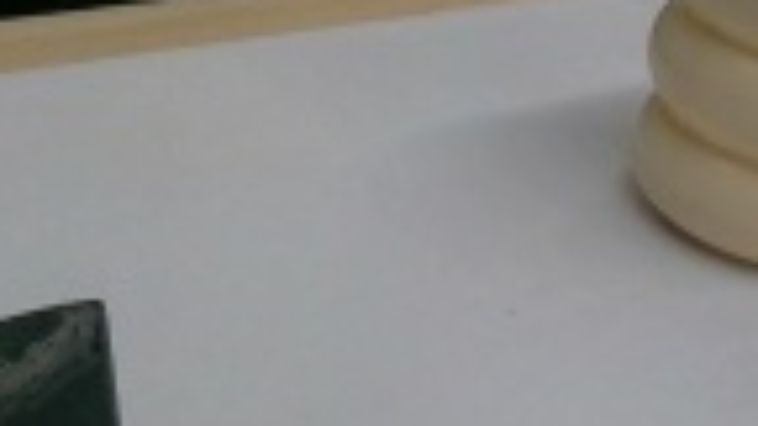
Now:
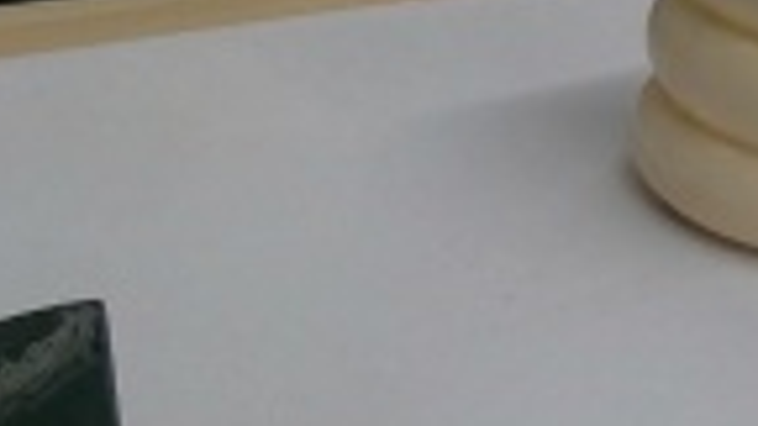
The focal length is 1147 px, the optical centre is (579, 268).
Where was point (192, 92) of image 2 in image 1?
[196, 106]
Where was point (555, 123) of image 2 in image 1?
[557, 139]
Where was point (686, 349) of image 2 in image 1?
[688, 364]
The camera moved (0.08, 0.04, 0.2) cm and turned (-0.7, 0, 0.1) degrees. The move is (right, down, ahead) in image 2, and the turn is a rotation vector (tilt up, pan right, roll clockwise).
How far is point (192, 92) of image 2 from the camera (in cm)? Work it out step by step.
Match in image 1: (196, 106)
Lens distortion: small
Corrected for the turn = (196, 106) rotated by (0.7, 0, -0.1) degrees = (195, 92)
Disparity in x = 195 − 192 = 3 px, too small to triangulate
Depth ≈ 38.3 cm
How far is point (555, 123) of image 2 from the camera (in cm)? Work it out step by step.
Match in image 1: (557, 139)
Lens distortion: small
Corrected for the turn = (557, 139) rotated by (0.7, 0, -0.1) degrees = (557, 125)
Disparity in x = 557 − 555 = 2 px, too small to triangulate
Depth ≈ 40.6 cm
